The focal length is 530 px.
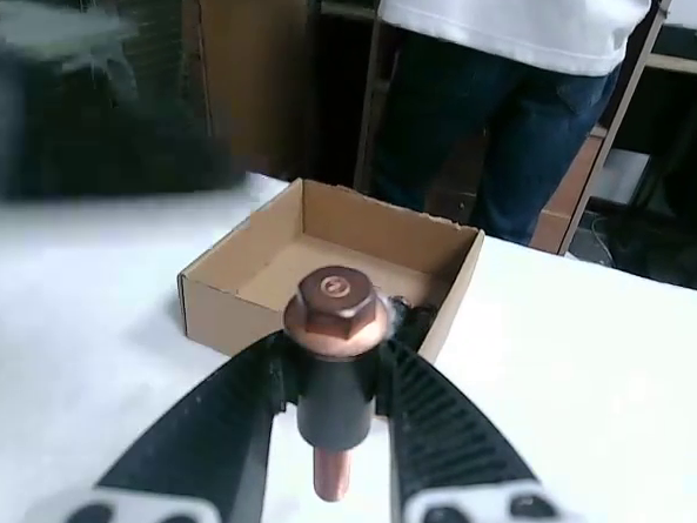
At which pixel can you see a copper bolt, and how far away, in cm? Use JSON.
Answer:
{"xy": [334, 309], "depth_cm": 11.3}

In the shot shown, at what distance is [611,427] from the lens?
322 millimetres

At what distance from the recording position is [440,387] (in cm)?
11.2

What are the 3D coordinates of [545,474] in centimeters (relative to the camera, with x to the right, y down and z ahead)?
(10.8, 11.6, 28.8)

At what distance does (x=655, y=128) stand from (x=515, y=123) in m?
0.975

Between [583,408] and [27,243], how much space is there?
41.8 cm

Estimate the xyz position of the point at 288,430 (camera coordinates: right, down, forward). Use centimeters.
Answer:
(-3.3, 9.4, 29.3)

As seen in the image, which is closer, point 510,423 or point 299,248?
point 510,423

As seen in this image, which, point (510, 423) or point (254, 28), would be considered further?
point (254, 28)

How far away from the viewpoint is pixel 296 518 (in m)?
0.250

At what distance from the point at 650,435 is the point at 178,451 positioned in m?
0.321

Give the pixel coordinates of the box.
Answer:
(322, 262)

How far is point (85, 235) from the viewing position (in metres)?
0.437

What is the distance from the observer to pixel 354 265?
0.430m

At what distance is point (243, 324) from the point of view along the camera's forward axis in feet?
1.015

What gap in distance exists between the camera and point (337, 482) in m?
0.147

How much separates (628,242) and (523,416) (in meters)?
1.698

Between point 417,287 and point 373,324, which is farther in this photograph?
point 417,287

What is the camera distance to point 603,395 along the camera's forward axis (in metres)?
0.345
